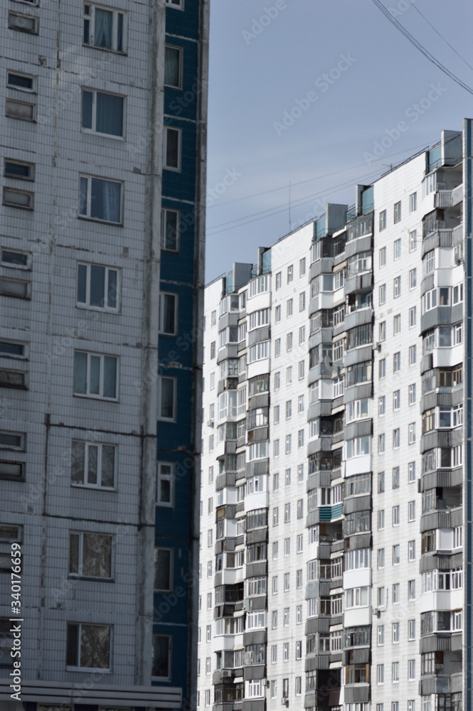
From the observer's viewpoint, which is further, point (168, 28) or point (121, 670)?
point (168, 28)

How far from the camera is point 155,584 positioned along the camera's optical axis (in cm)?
5188

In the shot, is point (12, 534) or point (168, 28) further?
point (168, 28)

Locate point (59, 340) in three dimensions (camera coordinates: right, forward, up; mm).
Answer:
(-6158, 50125, 532)

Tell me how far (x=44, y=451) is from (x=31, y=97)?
508 inches

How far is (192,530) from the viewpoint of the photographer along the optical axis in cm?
5284

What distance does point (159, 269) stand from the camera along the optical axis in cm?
5316

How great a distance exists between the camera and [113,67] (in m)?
53.8

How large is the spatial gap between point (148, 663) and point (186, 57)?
78.6ft

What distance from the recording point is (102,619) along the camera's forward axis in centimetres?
4809

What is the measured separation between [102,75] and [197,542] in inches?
692

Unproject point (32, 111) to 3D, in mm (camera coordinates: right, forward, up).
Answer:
(-7345, 51875, 8791)

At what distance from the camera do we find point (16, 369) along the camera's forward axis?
48938mm

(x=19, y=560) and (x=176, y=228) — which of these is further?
(x=176, y=228)

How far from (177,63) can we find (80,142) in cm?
705

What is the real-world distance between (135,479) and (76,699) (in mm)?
8177

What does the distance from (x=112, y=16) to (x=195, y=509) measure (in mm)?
18885

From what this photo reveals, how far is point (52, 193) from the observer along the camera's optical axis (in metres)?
51.2

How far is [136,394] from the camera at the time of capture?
5122 cm

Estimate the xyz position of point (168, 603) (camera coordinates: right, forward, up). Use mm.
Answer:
(-2421, 51656, -8907)

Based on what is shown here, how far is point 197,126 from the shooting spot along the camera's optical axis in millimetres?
57031
